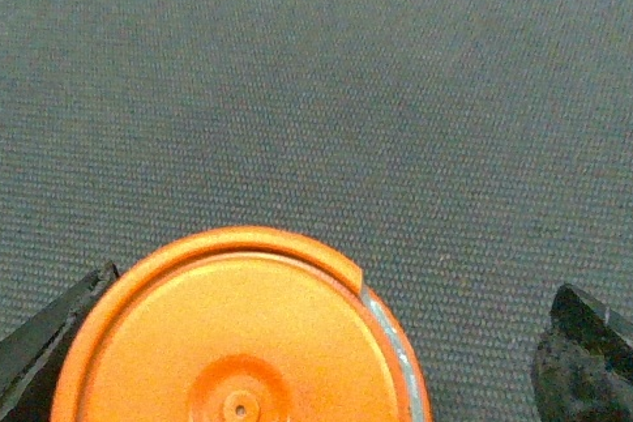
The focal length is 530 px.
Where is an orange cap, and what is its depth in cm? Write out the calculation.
Pixel: (243, 350)
Endpoints: (71, 348), (410, 348)
Span in the image = 410 - 71 = 339 px
Actual span ≈ 4.8 cm
Distance = focal length × actual span / span in the image = 530 × 4.8 / 339 = 7.5 cm
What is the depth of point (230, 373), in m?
0.070
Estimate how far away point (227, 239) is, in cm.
7.7
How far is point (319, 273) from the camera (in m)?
0.075
